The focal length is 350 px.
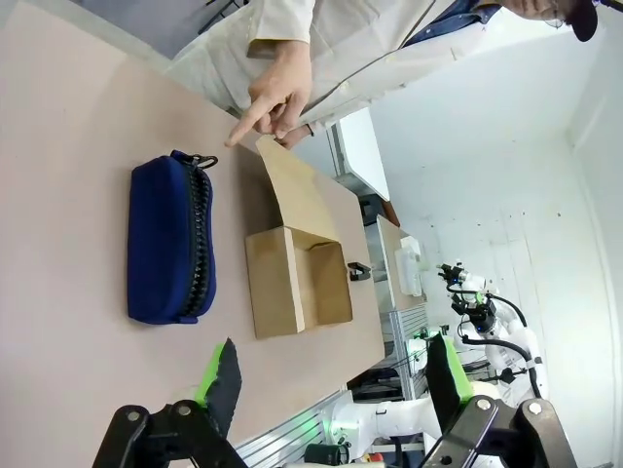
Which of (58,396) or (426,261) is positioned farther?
(426,261)

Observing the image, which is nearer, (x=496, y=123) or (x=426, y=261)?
(x=496, y=123)

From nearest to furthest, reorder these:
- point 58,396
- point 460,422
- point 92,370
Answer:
point 460,422
point 58,396
point 92,370

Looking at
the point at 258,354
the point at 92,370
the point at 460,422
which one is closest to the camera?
the point at 460,422

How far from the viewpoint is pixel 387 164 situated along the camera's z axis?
3.213m

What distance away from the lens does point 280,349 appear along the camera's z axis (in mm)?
645

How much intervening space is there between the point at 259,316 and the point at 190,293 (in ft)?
0.798

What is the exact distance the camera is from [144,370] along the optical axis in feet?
1.249

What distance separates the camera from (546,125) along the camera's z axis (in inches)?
102.20

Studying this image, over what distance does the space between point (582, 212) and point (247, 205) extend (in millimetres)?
3389

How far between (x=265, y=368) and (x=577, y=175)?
11.520ft

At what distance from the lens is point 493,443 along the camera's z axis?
9.1 centimetres

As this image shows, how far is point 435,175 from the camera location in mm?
3390

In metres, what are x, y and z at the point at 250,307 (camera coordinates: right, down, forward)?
(-0.107, 0.119, 0.602)

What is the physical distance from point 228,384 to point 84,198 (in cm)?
34.8

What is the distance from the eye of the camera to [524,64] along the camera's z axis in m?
1.839

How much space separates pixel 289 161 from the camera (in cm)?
75.2

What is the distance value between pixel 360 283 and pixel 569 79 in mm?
2351

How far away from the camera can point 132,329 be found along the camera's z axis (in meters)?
0.383

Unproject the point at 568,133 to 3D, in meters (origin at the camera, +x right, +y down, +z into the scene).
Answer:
(2.497, -1.036, 2.696)

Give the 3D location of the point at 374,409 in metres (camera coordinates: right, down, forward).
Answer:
(0.186, 0.510, 0.963)

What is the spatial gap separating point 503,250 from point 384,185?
203.1 cm

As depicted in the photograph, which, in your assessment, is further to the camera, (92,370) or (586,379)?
(586,379)
